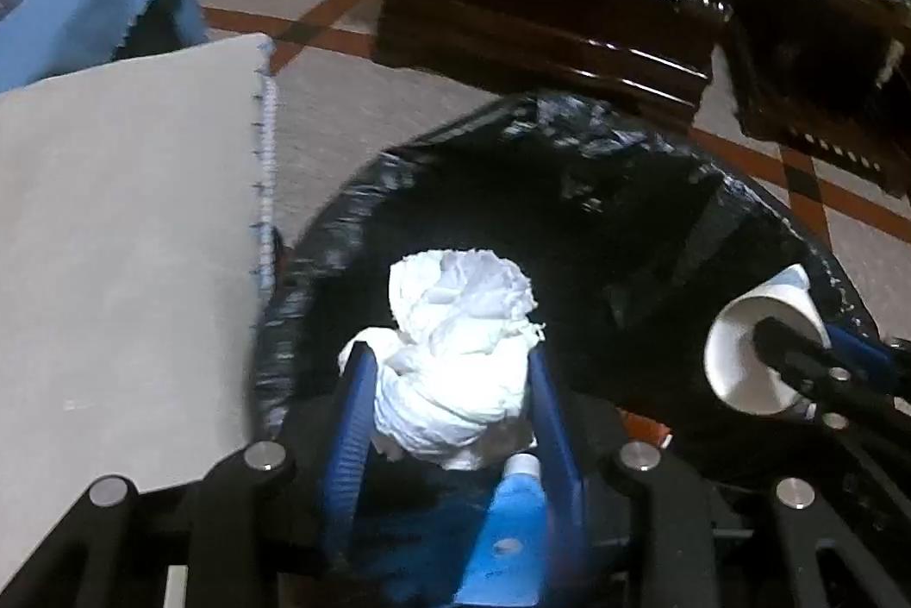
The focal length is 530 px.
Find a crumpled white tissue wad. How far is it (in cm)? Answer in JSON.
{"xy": [458, 354], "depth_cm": 12.4}
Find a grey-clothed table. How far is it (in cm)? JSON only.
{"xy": [18, 216], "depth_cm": 28.4}
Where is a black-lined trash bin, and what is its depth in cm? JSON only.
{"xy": [621, 199], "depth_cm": 32.7}
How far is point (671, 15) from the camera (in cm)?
97.1
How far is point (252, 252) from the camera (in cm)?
30.5
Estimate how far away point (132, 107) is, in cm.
36.8
